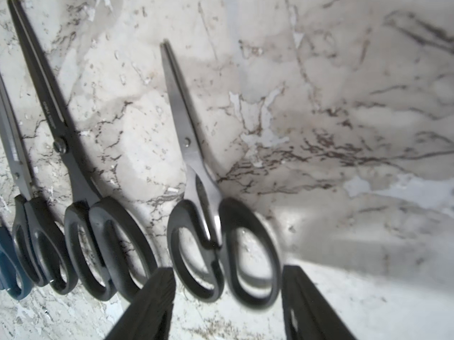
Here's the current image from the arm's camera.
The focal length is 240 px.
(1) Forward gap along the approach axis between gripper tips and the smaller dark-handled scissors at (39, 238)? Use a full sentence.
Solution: In the pointing direction, the distance still to close between the jaws and the smaller dark-handled scissors at (39, 238) is 6.4 cm.
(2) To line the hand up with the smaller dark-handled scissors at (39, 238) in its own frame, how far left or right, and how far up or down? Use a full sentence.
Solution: In the gripper frame, pointing the fingers straight at the smaller dark-handled scissors at (39, 238) calls for a shift of 13.2 cm to the left and 4.5 cm down.
